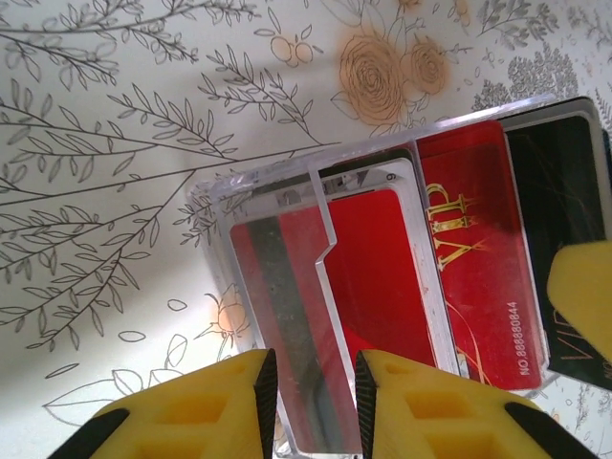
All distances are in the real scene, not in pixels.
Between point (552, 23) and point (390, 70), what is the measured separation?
18.5 centimetres

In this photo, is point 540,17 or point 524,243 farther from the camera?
point 540,17

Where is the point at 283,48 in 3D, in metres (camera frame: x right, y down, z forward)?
(-0.010, -0.070, 0.144)

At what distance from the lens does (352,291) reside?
4.27 inches

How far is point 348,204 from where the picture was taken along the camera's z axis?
10.4cm

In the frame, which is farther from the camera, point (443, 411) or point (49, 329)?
point (49, 329)

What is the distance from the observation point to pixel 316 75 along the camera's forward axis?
0.15m

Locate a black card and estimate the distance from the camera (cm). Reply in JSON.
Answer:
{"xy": [559, 182], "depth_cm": 11.0}

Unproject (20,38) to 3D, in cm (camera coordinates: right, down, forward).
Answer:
(-7.7, -5.1, 9.9)

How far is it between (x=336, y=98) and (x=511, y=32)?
0.526ft

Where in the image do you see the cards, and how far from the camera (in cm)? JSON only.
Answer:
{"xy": [382, 277], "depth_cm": 10.5}

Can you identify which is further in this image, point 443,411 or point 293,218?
point 293,218

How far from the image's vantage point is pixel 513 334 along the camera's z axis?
12.2 centimetres

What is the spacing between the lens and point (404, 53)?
18.2 cm

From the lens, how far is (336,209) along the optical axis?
0.347 feet

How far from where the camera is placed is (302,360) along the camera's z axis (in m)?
0.12

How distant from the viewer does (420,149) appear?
0.12 metres

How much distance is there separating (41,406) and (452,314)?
12.6cm

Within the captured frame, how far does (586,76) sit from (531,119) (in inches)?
10.52
